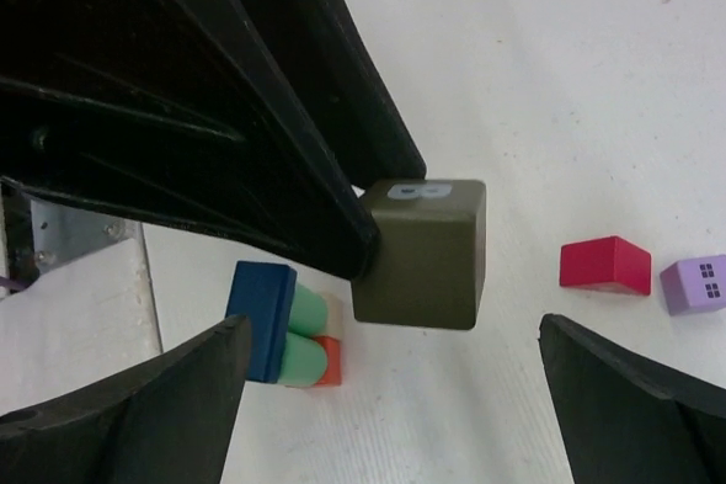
Query: does the gripper need to shift left to line up with the blue block @ (263, 286)
Result: yes
Query: Is the red wooden block @ (608, 264) to the gripper's left or to its right?
Result: I'm going with right.
Query: Q: lateral offset of the green block @ (304, 360) from the end effector's fingertips. Report lengths in centimeters.
Result: Best guess: 5.3 centimetres left.
Query: Would the hand remain short of the red wooden block @ (608, 264) following a 23 centimetres forward move along its axis?
Result: no
Query: In gripper-forward terms, how far away is the green block @ (304, 360) from the tips? Report lengths in centimeters.
Result: That'd be 4.4 centimetres.
Query: Would a 10 centimetres advance of the TCP along its approach vector fall short of the blue block @ (263, 286)?
Result: no
